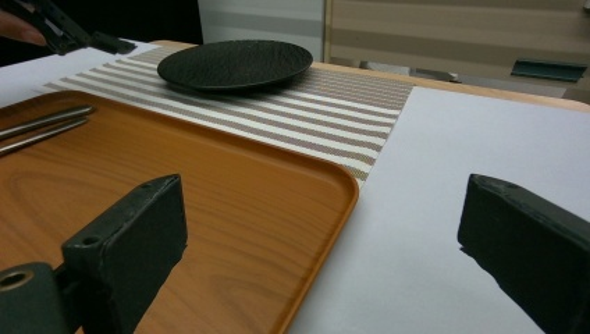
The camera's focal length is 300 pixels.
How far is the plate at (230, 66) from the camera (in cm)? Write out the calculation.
Physical size ≈ 20.3 cm
Edge pixels: (157, 70), (311, 60)
Size in the image = √((311 − 157)² + (70 − 60)²) = 154 px
Depth = focal length × physical size / size in the image = 300 × 20.3 / 154 = 39.5 cm
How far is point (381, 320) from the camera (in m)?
0.15
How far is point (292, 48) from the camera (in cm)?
46.3
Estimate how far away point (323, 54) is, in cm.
148.9
